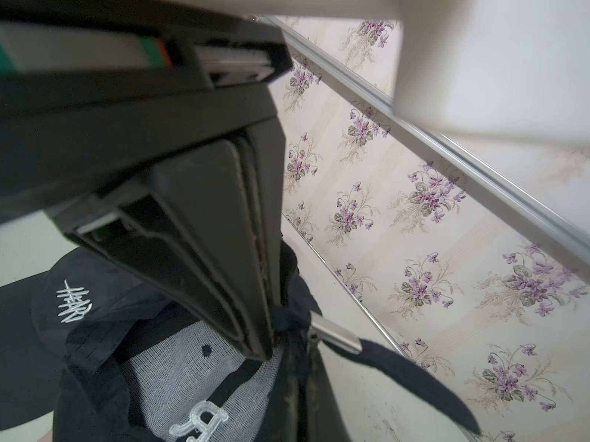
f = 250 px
Can you measure pixel (514, 343) to pixel (577, 423) in centimetres? -> approximately 14 centimeters
I need to know: is pixel (225, 247) nearer the camera than pixel (577, 423) is? Write 1 for yes and 0 for no. -> 1
Pixel (520, 410) is it farther from camera than pixel (566, 216)? Write 1 for yes and 0 for no. -> 1
What's the range from the camera to pixel (264, 41) in centimetres? -> approximately 8 centimeters
